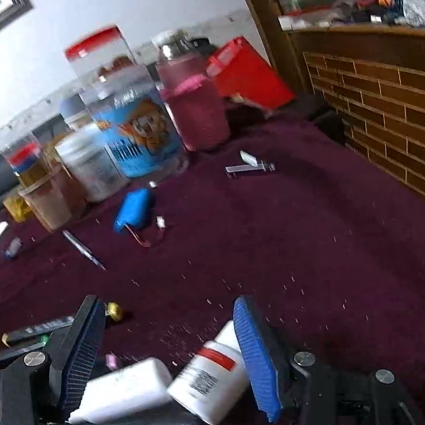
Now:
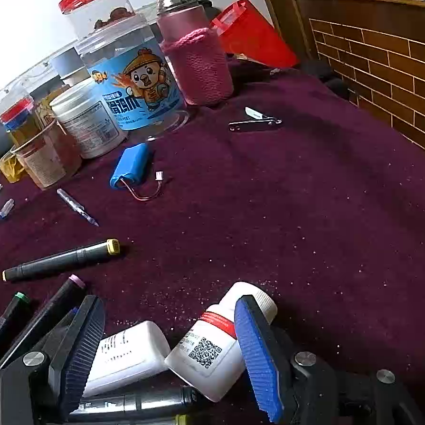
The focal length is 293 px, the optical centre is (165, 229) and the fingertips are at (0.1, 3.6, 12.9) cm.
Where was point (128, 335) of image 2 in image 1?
[134, 370]
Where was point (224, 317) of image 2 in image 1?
[219, 352]
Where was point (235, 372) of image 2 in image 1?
[233, 396]
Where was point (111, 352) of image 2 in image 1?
[119, 383]
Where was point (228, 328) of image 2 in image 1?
[223, 361]
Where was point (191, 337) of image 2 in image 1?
[191, 370]
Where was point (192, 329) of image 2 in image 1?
[192, 363]
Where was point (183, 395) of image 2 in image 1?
[185, 421]
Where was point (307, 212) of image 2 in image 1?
[299, 255]
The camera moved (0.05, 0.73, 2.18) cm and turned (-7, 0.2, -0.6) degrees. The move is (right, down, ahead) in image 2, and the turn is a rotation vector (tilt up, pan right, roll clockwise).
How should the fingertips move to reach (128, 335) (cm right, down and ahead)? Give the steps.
In image 1: (134, 370)
Lens distortion: too large to triangulate
Depth ≈ 14.7 cm
Right of the camera ≈ -2.0 cm
Down from the camera ≈ 5.7 cm
From the fingertips = (right, down, depth) - fingertips = (-2.0, 5.7, 14.7) - (0.1, 3.6, 12.9) = (-2.1, 2.1, 1.8) cm
If I closed now, would that point be between the fingertips? no
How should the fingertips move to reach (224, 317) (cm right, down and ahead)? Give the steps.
In image 1: (219, 352)
Lens distortion: too large to triangulate
Depth ≈ 12.8 cm
Right of the camera ≈ 2.7 cm
Down from the camera ≈ 4.0 cm
From the fingertips = (right, down, depth) - fingertips = (2.7, 4.0, 12.8) - (0.1, 3.6, 12.9) = (2.6, 0.4, -0.1) cm
If I closed now, would that point be between the fingertips? maybe
